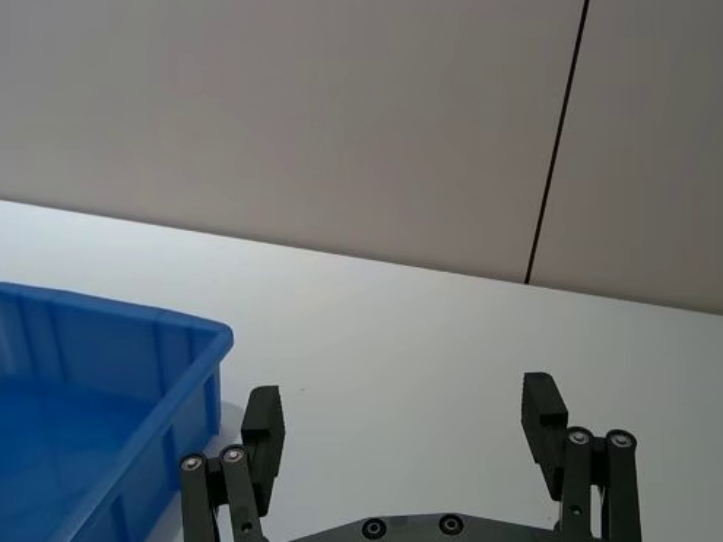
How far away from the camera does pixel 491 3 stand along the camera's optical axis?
47.4cm

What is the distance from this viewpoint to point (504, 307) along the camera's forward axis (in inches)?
20.72

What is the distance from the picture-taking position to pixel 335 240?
614 millimetres

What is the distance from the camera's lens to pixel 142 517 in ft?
0.999

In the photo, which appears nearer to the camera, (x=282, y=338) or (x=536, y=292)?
(x=282, y=338)

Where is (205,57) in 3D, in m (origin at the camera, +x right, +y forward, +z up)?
(-0.150, 0.550, 0.205)

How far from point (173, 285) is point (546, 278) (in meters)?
0.364

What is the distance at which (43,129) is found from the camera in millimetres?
625

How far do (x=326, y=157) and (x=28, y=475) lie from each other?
363mm

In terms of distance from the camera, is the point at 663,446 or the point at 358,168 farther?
the point at 358,168

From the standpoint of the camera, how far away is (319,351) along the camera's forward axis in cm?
46.5

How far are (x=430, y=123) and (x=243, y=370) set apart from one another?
27.9cm

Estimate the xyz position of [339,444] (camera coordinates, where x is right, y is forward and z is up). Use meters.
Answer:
(-0.014, 0.382, -0.114)

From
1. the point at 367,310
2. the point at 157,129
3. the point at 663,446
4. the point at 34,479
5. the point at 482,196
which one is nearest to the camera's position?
the point at 34,479

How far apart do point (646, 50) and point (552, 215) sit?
6.51 inches

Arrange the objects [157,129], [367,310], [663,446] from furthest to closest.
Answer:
[157,129]
[367,310]
[663,446]

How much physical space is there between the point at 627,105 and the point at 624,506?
1.469 feet

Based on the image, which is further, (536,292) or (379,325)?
(536,292)

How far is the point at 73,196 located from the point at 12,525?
430 mm

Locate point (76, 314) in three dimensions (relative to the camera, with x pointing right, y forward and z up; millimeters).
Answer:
(-183, 377, -28)

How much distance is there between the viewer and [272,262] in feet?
1.906

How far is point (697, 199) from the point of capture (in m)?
0.507

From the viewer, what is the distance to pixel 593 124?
500 mm
